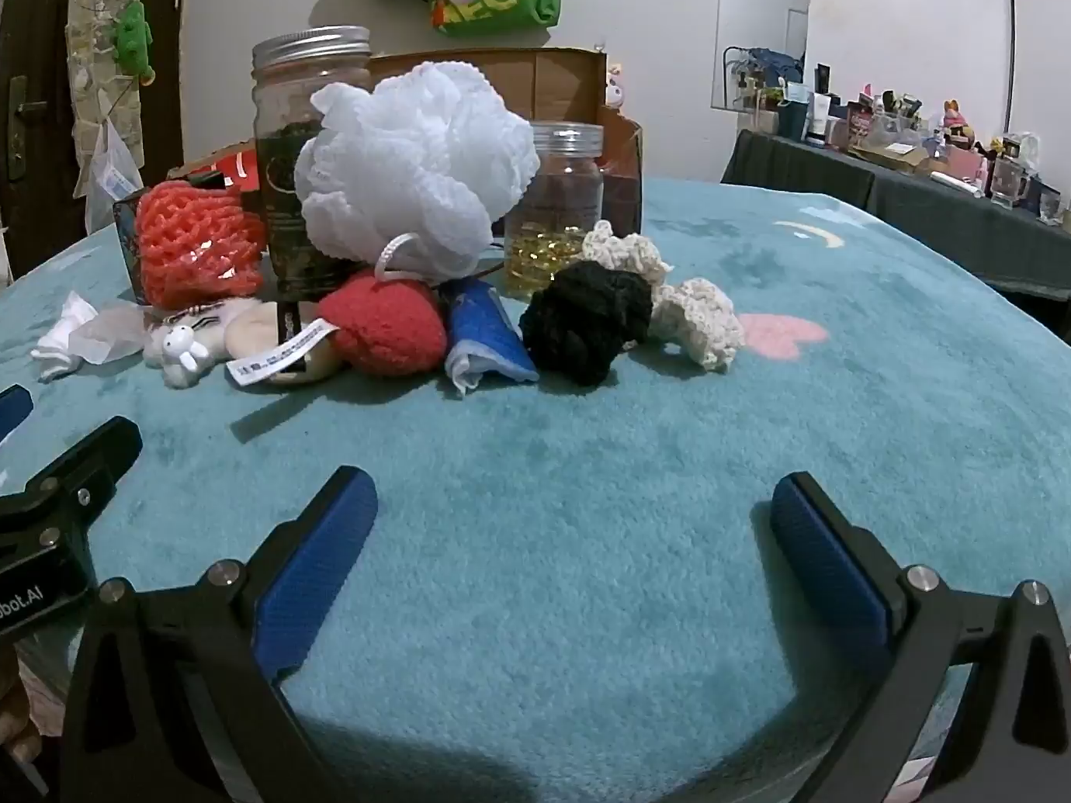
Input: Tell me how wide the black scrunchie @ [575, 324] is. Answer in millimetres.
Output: 30mm.
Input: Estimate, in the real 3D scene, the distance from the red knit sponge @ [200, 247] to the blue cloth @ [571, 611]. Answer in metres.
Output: 0.20m.
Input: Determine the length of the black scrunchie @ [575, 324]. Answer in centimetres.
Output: 4cm.
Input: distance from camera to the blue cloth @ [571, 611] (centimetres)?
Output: 9cm.
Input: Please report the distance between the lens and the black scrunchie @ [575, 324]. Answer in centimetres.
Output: 14cm.
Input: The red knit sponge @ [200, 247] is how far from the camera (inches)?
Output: 6in.
